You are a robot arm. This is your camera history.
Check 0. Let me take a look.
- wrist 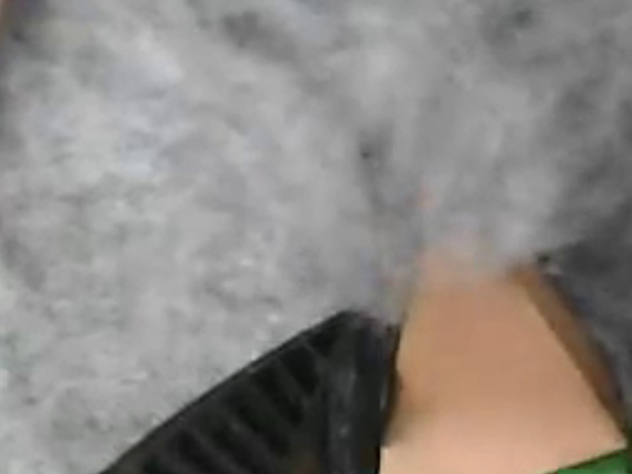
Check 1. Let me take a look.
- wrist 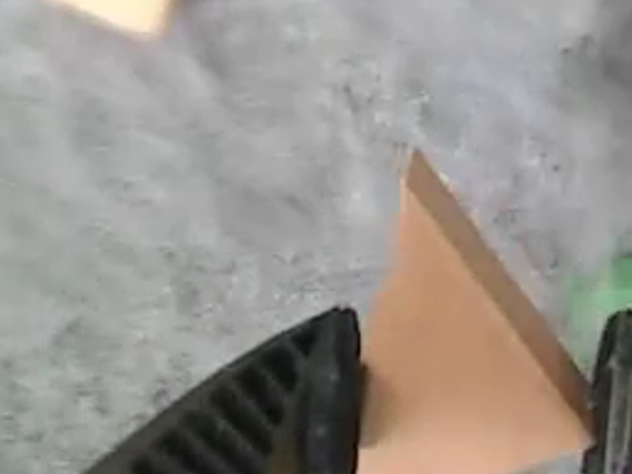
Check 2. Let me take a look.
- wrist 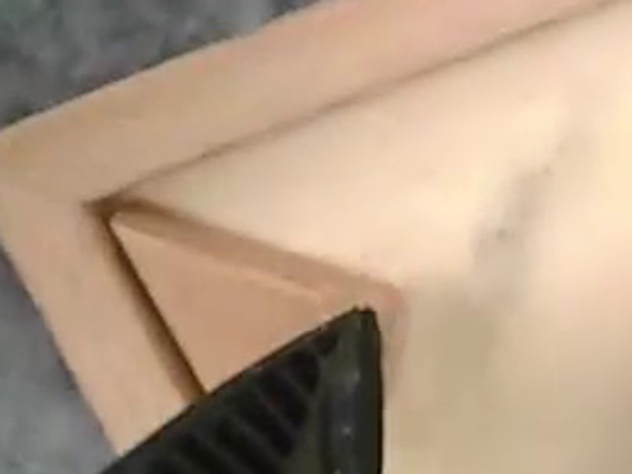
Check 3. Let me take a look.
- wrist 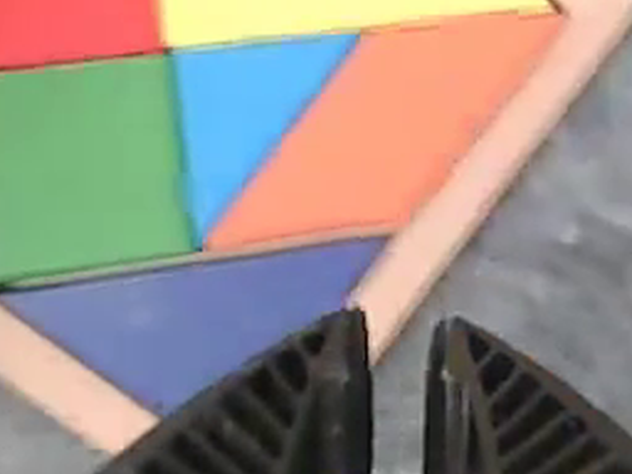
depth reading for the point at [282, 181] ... 20.2 cm
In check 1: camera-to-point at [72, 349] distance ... 20.6 cm
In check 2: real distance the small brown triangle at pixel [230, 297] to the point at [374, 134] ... 2.5 cm
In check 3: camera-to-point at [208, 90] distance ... 20.1 cm
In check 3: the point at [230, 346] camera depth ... 20.3 cm
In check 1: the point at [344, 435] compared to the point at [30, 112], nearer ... The point at [344, 435]
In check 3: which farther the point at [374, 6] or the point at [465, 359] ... The point at [374, 6]
